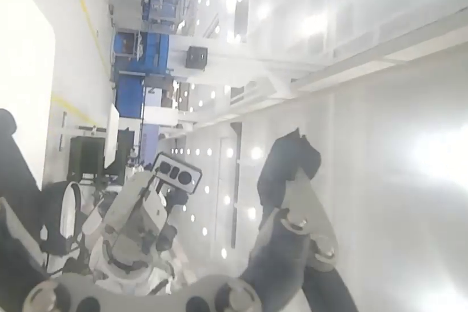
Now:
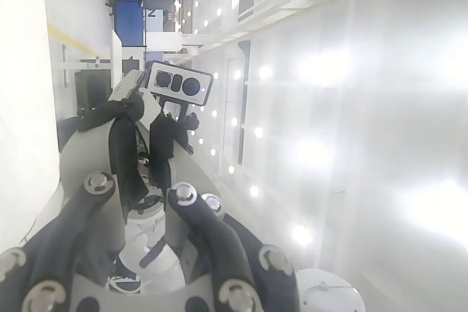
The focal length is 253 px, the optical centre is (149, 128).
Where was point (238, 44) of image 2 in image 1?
[230, 125]
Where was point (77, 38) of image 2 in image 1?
[78, 106]
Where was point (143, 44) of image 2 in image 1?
[140, 116]
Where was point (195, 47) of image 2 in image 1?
[190, 123]
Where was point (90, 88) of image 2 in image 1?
[83, 154]
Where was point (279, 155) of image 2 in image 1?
hidden
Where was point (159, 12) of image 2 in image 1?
[158, 90]
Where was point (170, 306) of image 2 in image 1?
on the gripper
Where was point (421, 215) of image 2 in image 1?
out of view
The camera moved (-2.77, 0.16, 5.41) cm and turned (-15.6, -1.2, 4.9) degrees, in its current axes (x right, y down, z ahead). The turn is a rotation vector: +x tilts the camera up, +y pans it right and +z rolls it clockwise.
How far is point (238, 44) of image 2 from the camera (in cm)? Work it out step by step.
Same point in image 1: (230, 125)
Lens distortion: small
Corrected for the turn = (230, 125) rotated by (15.6, 1.2, -4.9) degrees = (236, 46)
Disparity in x = 236 − 238 = -2 px, too small to triangulate
Estimated depth ≈ 643.7 cm
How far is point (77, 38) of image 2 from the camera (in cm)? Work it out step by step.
Same point in image 1: (78, 106)
Lens distortion: small
Corrected for the turn = (78, 106) rotated by (15.6, 1.2, -4.9) degrees = (75, 40)
Disparity in x = 75 − 77 = -2 px, too small to triangulate
Estimated depth ≈ 335.2 cm
